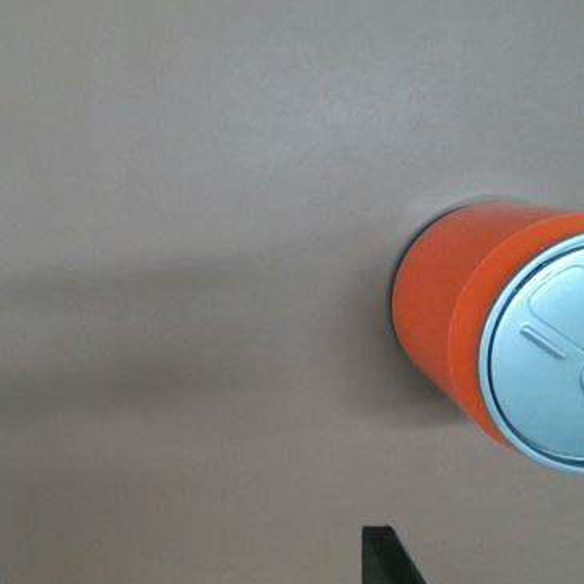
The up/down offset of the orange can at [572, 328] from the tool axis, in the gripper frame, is 0.022 metres up.
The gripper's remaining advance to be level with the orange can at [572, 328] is 0.231 metres.
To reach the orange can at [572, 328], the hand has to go right.
